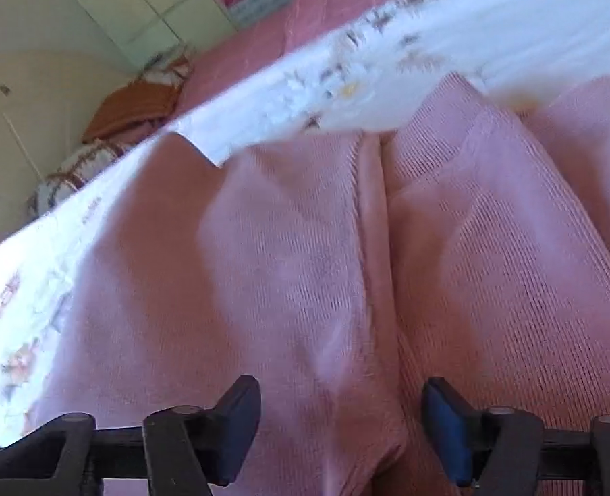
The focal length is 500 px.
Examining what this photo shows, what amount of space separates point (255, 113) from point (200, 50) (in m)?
2.287

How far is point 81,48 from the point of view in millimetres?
2173

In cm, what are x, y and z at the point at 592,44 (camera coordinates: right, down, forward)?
(17.0, -12.5, 25.0)

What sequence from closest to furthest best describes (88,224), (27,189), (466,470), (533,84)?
(466,470)
(533,84)
(88,224)
(27,189)

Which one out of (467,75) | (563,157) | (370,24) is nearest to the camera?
(563,157)

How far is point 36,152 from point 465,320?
1.891m

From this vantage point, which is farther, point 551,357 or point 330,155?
point 330,155

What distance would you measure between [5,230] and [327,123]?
1.469 metres

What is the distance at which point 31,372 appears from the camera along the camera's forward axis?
16.08 inches

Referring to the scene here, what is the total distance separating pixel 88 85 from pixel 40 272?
1.848m

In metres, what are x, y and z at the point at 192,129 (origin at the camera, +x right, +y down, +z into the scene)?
(-0.120, -0.126, 0.516)

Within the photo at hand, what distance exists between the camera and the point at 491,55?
0.302 metres

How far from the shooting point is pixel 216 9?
2.345 metres

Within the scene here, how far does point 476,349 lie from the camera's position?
0.468ft

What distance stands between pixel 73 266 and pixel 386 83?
0.356m

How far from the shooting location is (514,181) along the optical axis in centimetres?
16.4

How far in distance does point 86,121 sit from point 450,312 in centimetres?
215.8

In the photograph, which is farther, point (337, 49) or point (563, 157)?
point (337, 49)

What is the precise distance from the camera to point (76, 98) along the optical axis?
198.0cm

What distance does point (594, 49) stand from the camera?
24.6 cm

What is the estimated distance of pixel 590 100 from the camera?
18.6 cm

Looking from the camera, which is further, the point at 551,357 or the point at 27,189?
the point at 27,189

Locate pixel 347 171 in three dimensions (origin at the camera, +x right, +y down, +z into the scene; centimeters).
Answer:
(1.7, -3.1, 20.5)
